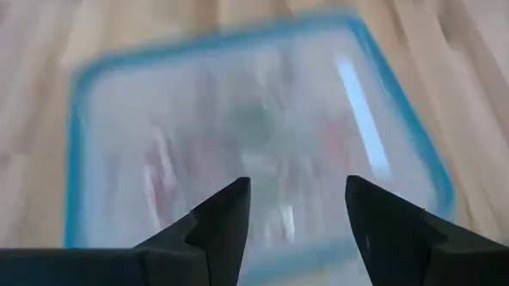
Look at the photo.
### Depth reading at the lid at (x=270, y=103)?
28.0 cm

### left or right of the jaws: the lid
Left

